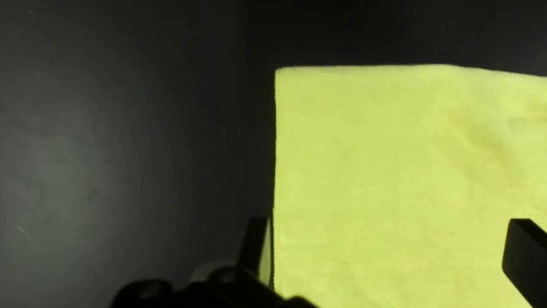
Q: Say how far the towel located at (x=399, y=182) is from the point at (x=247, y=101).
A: 13.6 centimeters
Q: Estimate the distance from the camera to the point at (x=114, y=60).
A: 37.0 centimeters
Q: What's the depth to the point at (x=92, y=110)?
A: 37.4 centimeters
